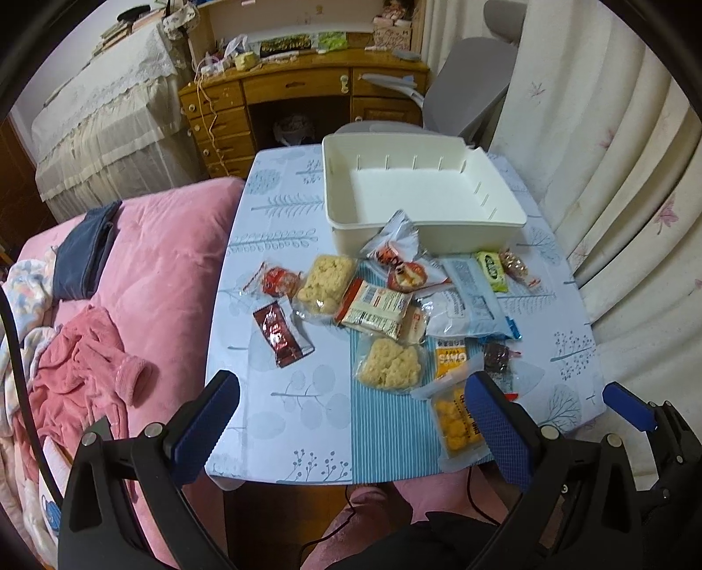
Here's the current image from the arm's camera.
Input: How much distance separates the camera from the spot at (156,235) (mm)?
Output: approximately 623 mm
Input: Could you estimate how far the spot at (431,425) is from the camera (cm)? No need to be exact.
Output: approximately 30 cm
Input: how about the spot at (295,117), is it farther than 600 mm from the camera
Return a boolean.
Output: true
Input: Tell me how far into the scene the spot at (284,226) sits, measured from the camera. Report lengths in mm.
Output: approximately 448 mm
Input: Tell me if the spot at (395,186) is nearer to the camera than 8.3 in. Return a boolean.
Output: false
